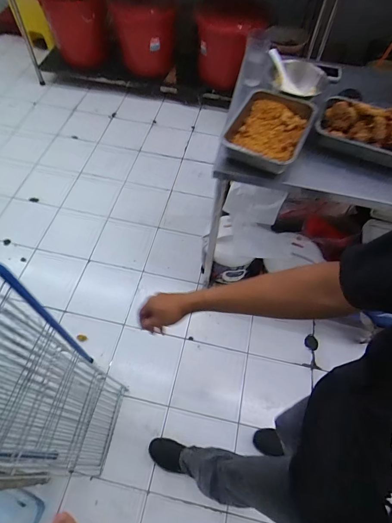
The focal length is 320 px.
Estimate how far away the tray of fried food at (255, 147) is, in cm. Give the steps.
Endpoints: (283, 95), (255, 168)
Actual size ~ 22.3 cm
Size in pixels = sqrt((283 - 255)**2 + (168 - 95)**2) = 78 px
Distance = focal length * actual size / size in pixels = 320 * 22.3 / 78 = 91.5 cm
